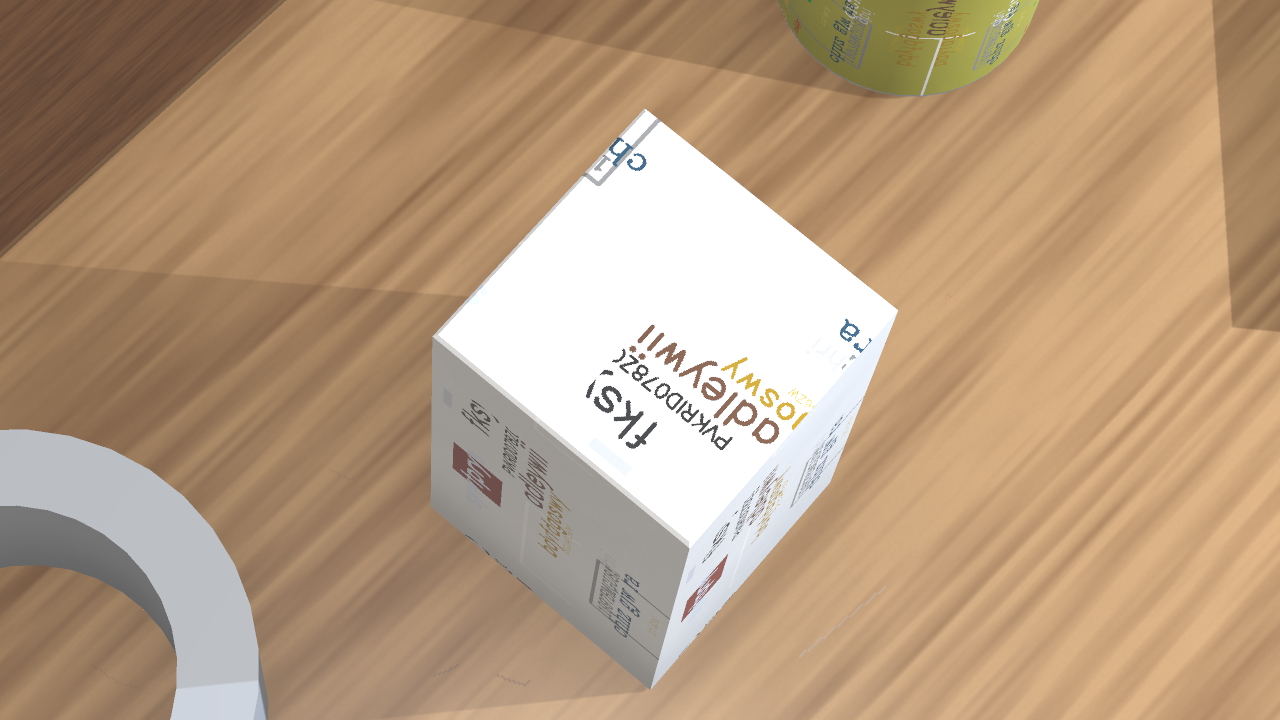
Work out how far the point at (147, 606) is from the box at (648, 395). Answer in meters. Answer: 0.155 m
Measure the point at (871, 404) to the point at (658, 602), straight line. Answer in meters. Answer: 0.113 m
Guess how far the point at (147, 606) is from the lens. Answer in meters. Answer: 0.757 m
